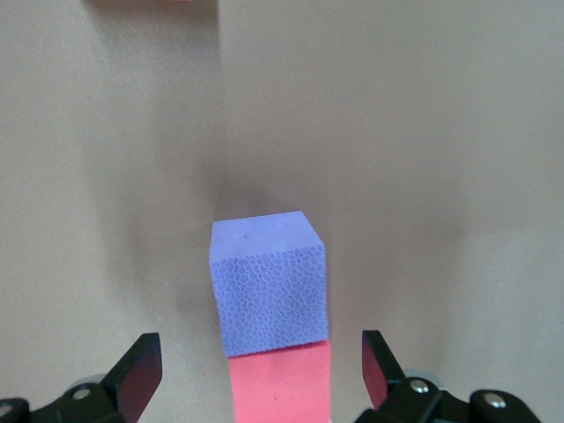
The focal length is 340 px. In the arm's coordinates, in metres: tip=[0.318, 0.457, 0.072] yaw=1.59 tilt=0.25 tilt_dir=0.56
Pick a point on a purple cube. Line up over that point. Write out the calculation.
Purple cube: pixel (270, 282)
Where the gripper would land: (260, 323)
Offset right in the image ≈ 0.005 m
Offset up in the image ≈ 0.023 m
Image right, in the arm's axes = (cos(yaw), sin(yaw)) = (cos(1.59), sin(1.59)) = (-0.019, 1.000)
Image up, in the arm's axes = (-sin(yaw), cos(yaw)) = (-1.000, -0.019)
Move = offset right × image right + offset up × image up = 0.005 × (-0.019, 1.000) + 0.023 × (-1.000, -0.019) = (-0.023, 0.005) m
Goal = tip + move = (0.318, 0.457) + (-0.023, 0.005) = (0.295, 0.462) m
Distance to move = √((-0.023)² + 0.005²) = 0.024 m
Lined up before the move (within 0.02 m)? 0.024 ≥ 0.02, so no
